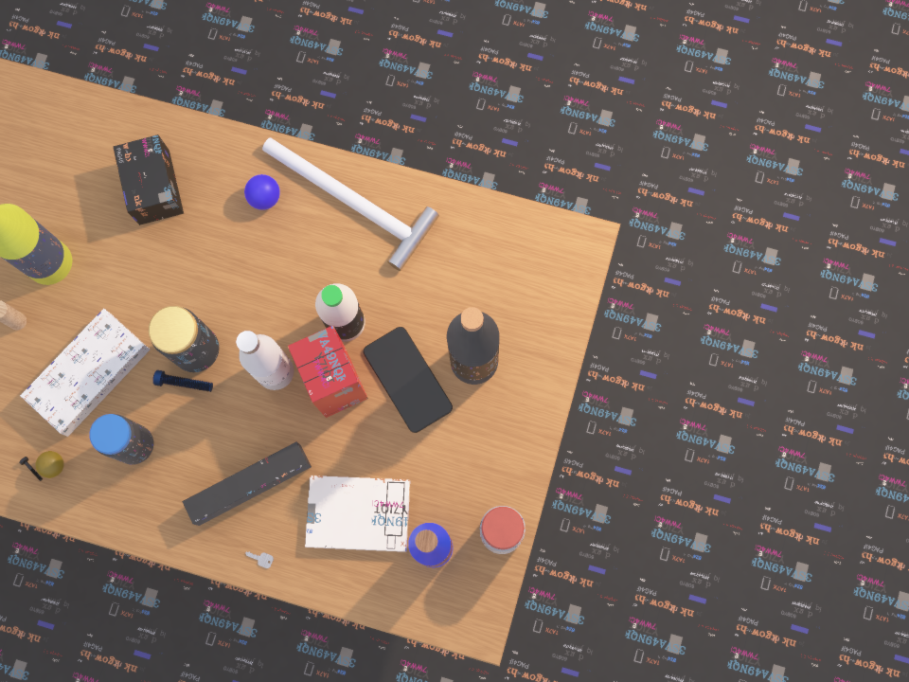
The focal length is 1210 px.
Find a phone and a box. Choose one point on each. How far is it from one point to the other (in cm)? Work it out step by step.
Phone: pixel (407, 379), depth ≈ 190.9 cm
Box: pixel (328, 371), depth ≈ 176.7 cm
Offset in the image plane ≈ 11.2 cm
Depth offset = 190.9 - 176.7 = 14.2 cm
Straight-line distance = √(offset in the image plane² + depth offset²) = √(11.2² + 14.2²) = 18.1 cm
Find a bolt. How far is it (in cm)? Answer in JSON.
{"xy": [180, 382], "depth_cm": 190.5}
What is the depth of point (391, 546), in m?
1.844
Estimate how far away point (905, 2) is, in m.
2.686
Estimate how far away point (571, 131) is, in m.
2.644
